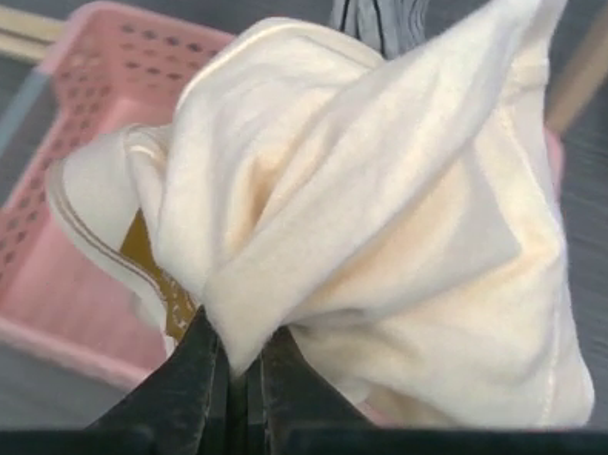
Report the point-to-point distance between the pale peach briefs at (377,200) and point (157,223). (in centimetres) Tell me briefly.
4.6 cm
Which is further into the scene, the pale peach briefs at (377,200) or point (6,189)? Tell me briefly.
Probably point (6,189).
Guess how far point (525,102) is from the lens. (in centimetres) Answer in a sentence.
It's 15.9 cm away.
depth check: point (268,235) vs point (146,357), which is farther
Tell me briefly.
point (146,357)
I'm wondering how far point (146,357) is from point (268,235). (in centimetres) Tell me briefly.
Estimated: 28.5 cm.
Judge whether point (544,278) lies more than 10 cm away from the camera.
yes
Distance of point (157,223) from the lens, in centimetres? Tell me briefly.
Roughly 13.6 cm.
